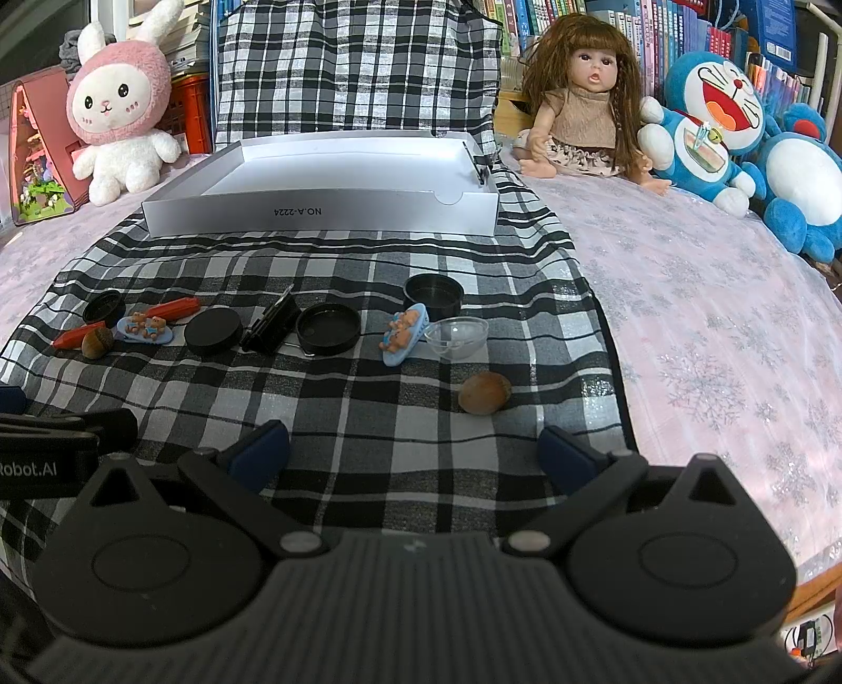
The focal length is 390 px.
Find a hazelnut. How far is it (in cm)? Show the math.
Pixel: (484, 400)
Opposite edges: (458, 393), (511, 393)
Apparent size = 511 - 458 = 53 px
Physical size: about 2.3 cm
Depth = focal length * physical size / apparent size = 390 * 2.3 / 53 = 16.9 cm
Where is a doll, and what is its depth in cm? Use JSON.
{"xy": [584, 99], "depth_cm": 40.2}
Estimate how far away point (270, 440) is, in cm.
11.8
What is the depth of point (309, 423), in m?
0.160
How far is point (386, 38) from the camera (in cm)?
41.8
